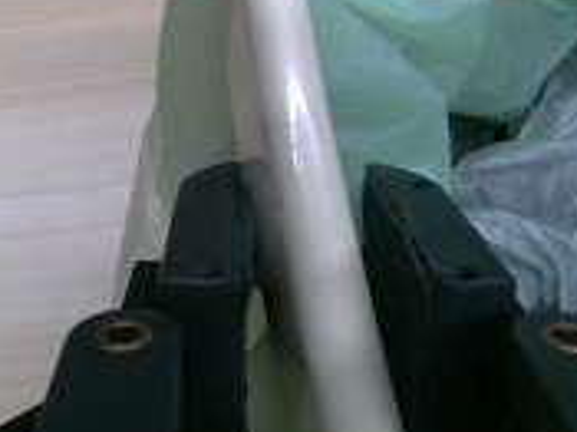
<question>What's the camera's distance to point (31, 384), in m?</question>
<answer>~0.209 m</answer>
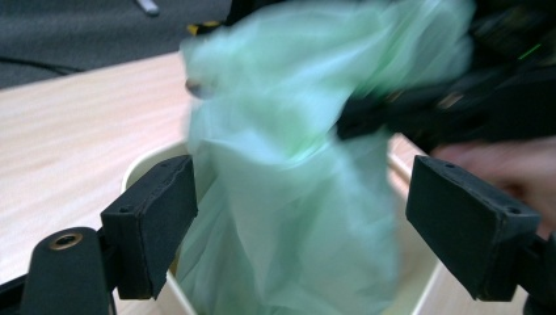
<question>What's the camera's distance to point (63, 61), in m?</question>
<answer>~1.179 m</answer>
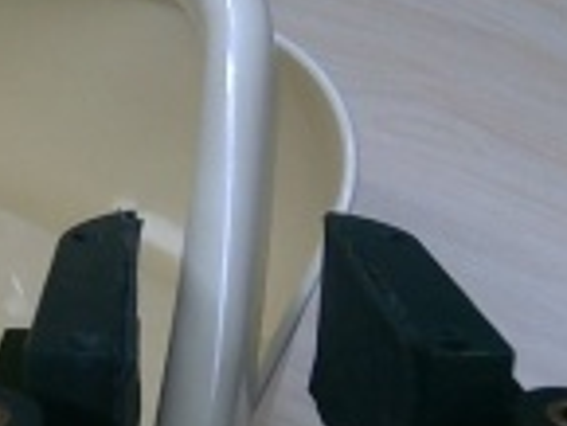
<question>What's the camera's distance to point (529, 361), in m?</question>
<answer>~0.264 m</answer>
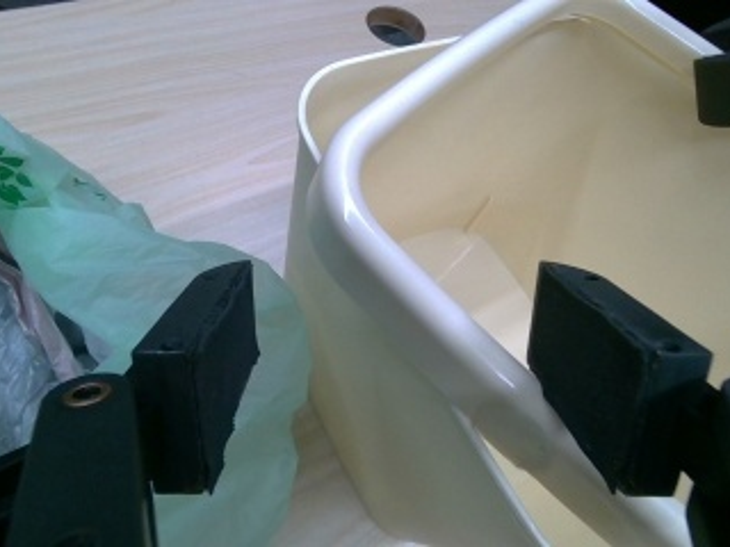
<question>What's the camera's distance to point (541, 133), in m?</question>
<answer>~0.231 m</answer>
